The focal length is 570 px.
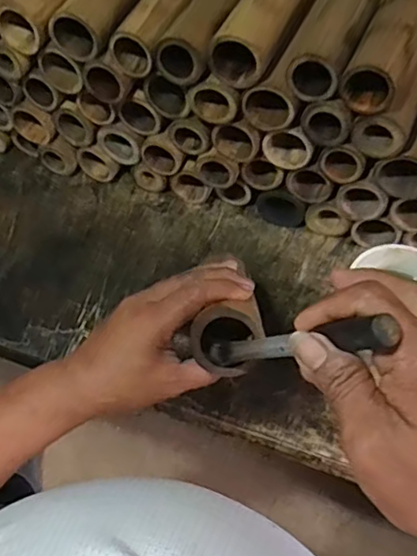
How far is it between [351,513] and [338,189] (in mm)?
638

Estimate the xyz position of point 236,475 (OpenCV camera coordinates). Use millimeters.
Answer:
(52, 369, 1061)

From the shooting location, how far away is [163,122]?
0.658 metres

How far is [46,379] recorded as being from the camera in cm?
41.4

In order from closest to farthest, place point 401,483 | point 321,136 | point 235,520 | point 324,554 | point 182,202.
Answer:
1. point 401,483
2. point 235,520
3. point 321,136
4. point 182,202
5. point 324,554

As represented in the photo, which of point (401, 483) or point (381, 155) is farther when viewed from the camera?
point (381, 155)

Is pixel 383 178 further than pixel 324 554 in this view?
No

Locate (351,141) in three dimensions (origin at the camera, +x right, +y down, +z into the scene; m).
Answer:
(0.142, -0.135, 0.582)

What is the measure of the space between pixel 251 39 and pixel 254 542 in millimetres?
426

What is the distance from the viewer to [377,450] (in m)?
0.240

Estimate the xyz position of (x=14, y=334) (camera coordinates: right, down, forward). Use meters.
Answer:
(-0.220, 0.064, 0.638)

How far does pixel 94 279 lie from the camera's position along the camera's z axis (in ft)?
2.176

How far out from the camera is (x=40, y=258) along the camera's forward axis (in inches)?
27.48

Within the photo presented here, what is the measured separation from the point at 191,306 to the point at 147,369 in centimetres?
5.7

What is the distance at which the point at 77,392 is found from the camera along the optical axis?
1.346 feet

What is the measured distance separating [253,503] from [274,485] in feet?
0.169

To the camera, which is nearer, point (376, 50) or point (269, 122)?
point (376, 50)

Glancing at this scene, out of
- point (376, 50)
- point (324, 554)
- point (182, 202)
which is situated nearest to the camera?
point (376, 50)

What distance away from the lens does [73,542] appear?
0.333m

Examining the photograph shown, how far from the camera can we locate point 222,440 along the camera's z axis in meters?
1.081

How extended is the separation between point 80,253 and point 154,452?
53.3 centimetres

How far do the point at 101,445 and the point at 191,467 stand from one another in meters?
0.177

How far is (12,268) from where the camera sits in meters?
0.692
